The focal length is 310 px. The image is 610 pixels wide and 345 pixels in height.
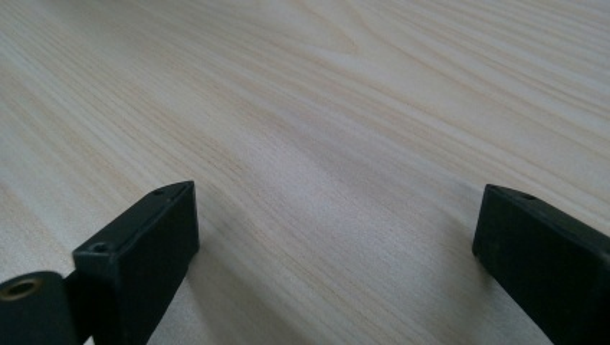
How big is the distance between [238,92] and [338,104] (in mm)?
42

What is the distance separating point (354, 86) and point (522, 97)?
70 mm

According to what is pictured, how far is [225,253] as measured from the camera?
0.10m

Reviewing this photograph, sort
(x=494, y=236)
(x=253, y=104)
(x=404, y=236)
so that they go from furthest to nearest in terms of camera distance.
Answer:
(x=253, y=104)
(x=404, y=236)
(x=494, y=236)

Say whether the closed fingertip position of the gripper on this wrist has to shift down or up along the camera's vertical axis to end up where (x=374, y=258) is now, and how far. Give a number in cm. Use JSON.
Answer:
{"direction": "down", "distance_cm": 2.1}

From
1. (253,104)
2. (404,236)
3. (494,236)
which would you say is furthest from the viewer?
(253,104)

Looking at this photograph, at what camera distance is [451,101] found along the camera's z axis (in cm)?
12.8

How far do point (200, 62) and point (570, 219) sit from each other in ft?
0.45

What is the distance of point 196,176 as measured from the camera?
11.2 centimetres

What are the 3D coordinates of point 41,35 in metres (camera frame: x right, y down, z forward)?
(-0.125, -0.065, 0.147)

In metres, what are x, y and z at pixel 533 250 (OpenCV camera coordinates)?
(0.050, 0.017, 0.068)

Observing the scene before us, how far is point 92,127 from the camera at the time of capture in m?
0.12

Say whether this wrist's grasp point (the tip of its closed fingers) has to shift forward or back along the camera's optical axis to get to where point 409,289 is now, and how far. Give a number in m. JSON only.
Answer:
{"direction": "back", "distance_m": 0.018}

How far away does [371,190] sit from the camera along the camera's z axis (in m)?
0.11

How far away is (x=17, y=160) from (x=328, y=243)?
4.68 inches

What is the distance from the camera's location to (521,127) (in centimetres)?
12.2

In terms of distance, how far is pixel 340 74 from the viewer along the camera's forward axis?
0.14m

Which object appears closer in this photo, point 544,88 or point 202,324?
point 202,324

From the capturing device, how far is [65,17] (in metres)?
0.15

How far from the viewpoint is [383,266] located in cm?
9.8

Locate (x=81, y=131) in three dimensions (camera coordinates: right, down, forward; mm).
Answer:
(-87, -16, 122)

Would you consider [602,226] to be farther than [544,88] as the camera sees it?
No

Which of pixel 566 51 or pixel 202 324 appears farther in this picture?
pixel 566 51

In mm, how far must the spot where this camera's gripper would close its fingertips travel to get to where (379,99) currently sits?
45

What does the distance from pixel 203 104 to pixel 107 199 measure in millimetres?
50

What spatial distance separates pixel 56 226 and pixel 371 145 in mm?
113

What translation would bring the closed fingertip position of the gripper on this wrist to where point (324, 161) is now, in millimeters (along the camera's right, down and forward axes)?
(-2, -10, 3)
